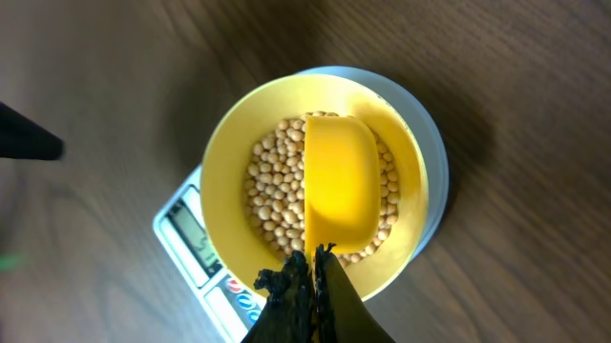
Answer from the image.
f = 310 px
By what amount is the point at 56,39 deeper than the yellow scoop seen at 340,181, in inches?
8.4 inches.
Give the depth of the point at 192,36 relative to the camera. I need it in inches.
11.1 inches.
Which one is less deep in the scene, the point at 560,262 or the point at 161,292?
The point at 560,262.
